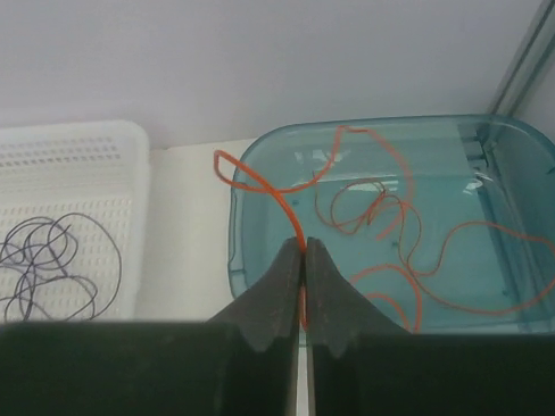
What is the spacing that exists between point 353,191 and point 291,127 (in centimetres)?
11.7

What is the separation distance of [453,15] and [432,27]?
0.023m

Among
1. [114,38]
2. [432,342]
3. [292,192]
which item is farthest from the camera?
[292,192]

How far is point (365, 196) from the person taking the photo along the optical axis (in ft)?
1.853

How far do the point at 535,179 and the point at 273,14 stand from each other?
13.93 inches

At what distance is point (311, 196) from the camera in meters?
0.571

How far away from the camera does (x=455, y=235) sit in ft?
1.749

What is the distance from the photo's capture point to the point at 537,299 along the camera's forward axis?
46.4 centimetres

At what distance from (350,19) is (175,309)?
14.69 inches

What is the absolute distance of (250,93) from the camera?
21.04 inches

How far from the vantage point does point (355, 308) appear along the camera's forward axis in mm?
89

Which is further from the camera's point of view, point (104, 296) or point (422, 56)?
point (104, 296)

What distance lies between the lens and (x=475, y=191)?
55.9cm

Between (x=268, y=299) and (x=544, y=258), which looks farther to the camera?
(x=544, y=258)

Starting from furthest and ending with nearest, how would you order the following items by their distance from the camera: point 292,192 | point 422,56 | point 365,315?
point 292,192, point 422,56, point 365,315

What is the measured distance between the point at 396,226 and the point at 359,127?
0.427 feet

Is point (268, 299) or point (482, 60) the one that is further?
point (482, 60)

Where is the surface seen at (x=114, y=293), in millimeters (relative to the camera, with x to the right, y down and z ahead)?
(-191, 101, 534)

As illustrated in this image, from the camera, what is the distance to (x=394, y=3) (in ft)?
1.413

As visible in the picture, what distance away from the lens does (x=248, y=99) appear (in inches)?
21.37

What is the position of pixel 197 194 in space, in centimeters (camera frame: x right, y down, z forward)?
(-10.4, -1.7, 58.9)

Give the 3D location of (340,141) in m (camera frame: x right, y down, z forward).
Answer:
(0.079, -0.083, 0.550)
